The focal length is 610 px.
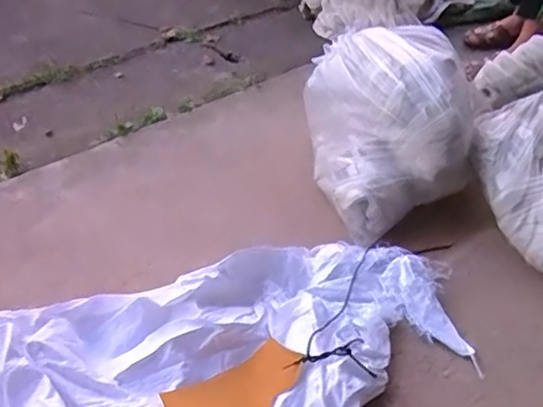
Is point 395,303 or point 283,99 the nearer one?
point 395,303

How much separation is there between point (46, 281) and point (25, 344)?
226 mm

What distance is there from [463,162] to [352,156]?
218 mm

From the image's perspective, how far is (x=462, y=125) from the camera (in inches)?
45.85

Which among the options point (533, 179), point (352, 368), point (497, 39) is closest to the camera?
point (352, 368)

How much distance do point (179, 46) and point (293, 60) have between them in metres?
0.393

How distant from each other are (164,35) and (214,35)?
177 mm

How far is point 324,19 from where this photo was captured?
214.2 centimetres

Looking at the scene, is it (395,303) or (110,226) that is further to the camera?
(110,226)

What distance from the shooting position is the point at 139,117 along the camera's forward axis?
64.10 inches

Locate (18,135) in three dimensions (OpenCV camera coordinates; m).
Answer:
(-0.678, -0.182, 1.614)

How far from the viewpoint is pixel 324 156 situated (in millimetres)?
1364

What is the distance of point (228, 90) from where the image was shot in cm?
175.1

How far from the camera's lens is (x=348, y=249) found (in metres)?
1.180

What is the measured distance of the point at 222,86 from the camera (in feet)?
5.799

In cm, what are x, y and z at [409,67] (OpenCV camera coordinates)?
(28.0, -27.5, 124.9)

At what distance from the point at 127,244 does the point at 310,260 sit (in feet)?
1.197

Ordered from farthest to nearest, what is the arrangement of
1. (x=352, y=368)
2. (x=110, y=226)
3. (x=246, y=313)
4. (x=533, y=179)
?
(x=110, y=226), (x=533, y=179), (x=246, y=313), (x=352, y=368)

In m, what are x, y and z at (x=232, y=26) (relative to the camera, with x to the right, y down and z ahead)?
(-0.142, -0.649, 2.240)

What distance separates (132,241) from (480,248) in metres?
0.691

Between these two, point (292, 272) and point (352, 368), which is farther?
point (292, 272)

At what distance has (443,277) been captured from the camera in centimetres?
114.6

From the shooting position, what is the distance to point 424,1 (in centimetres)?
203.7
